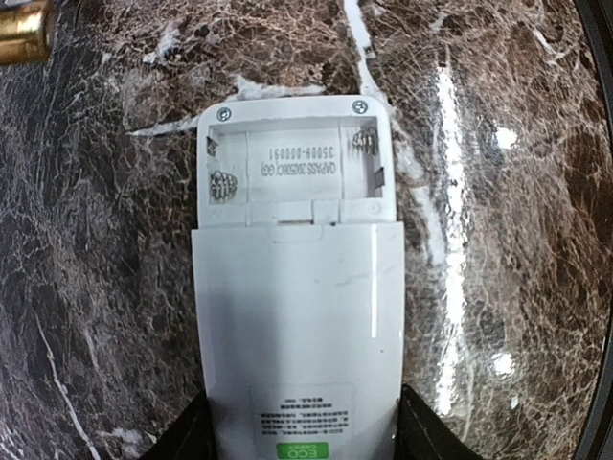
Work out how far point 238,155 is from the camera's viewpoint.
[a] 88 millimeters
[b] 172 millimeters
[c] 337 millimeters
[a]
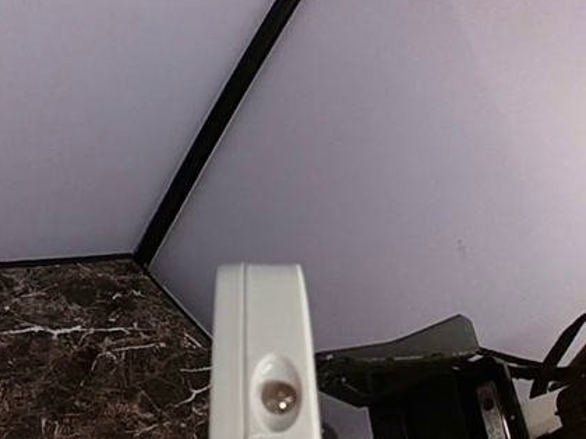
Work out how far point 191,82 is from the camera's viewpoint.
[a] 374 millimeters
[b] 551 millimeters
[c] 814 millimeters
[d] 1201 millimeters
[c]
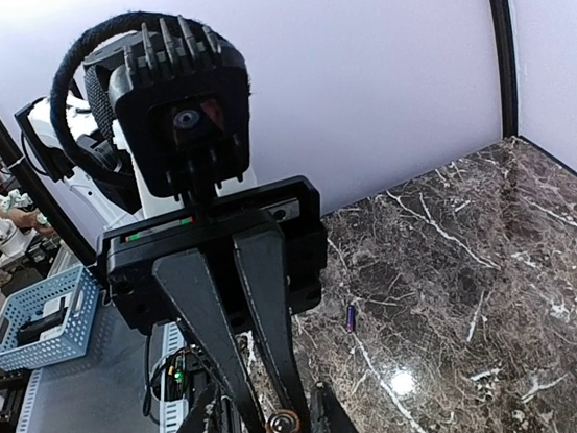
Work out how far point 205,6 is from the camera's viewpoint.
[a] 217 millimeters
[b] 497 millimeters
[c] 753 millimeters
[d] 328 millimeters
[b]
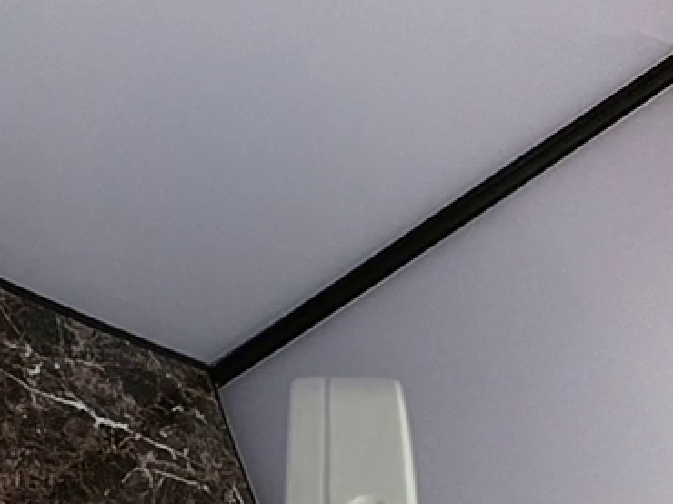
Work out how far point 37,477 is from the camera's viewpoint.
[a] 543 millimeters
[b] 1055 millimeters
[a]
